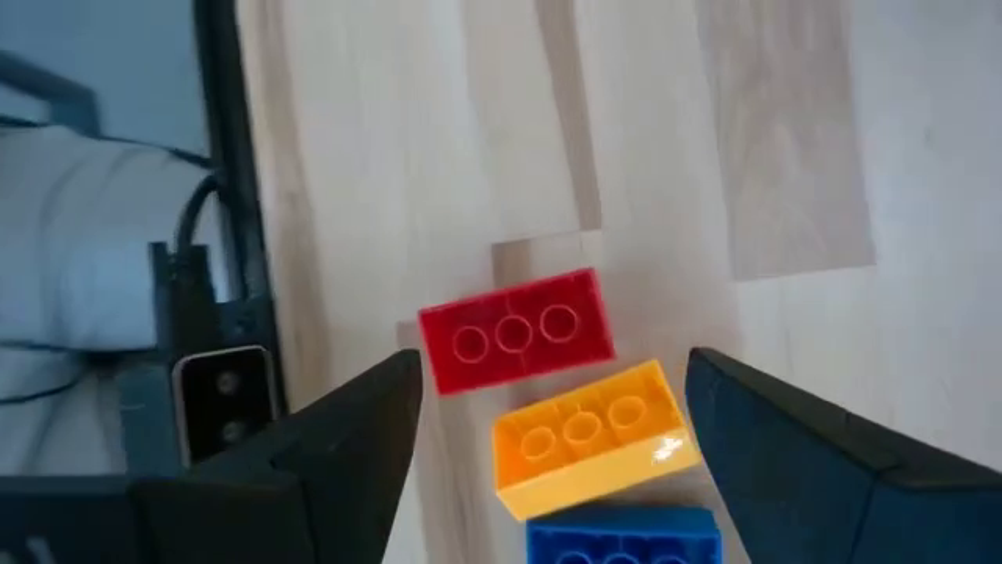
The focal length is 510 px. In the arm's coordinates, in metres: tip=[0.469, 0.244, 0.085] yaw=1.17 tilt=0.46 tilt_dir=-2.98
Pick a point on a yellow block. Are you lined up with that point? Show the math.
Yellow block: pixel (597, 439)
Where the gripper would land: (589, 345)
Gap right in the image: about 0.002 m
Gap up in the image: about -0.031 m
Image right, in the arm's axes = (cos(yaw), sin(yaw)) = (cos(1.17), sin(1.17)) = (0.390, 0.921)
Image up, in the arm's axes = (-sin(yaw), cos(yaw)) = (-0.921, 0.390)
Move = gap right * image right + gap up * image up = 0.002 * (0.390, 0.921) + (-0.031) * (-0.921, 0.390) = (0.029, -0.010) m
Goal = tip + move = (0.469, 0.244) + (0.029, -0.010) = (0.498, 0.234) m
Length of the move = sqrt(0.029^2 + (-0.010)^2) = 0.031 m
Lined up (within 0.02 m)? 0.031 >= 0.02, so no
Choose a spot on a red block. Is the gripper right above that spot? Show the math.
Red block: pixel (520, 331)
Where the gripper would land: (589, 345)
Gap right in the image: about -0.023 m
Gap up in the image: about 0.004 m
Image right, in the arm's axes = (cos(yaw), sin(yaw)) = (cos(1.17), sin(1.17)) = (0.390, 0.921)
Image up, in the arm's axes = (-sin(yaw), cos(yaw)) = (-0.921, 0.390)
Move = gap right * image right + gap up * image up = -0.023 * (0.390, 0.921) + 0.004 * (-0.921, 0.390) = (-0.013, -0.020) m
Goal = tip + move = (0.469, 0.244) + (-0.013, -0.020) = (0.456, 0.224) m
Length of the move = sqrt((-0.013)^2 + (-0.020)^2) = 0.024 m
Lined up (within 0.02 m)? 0.024 >= 0.02, so no
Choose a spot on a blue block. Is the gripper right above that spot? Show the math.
Blue block: pixel (592, 533)
Where the gripper would land: (589, 345)
Gap right in the image: about 0.001 m
Gap up in the image: about -0.064 m
Image right, in the arm's axes = (cos(yaw), sin(yaw)) = (cos(1.17), sin(1.17)) = (0.390, 0.921)
Image up, in the arm's axes = (-sin(yaw), cos(yaw)) = (-0.921, 0.390)
Move = gap right * image right + gap up * image up = 0.001 * (0.390, 0.921) + (-0.064) * (-0.921, 0.390) = (0.059, -0.024) m
Goal = tip + move = (0.469, 0.244) + (0.059, -0.024) = (0.528, 0.220) m
Length of the move = sqrt(0.059^2 + (-0.024)^2) = 0.064 m
Lined up (within 0.02 m)? 0.064 >= 0.02, so no
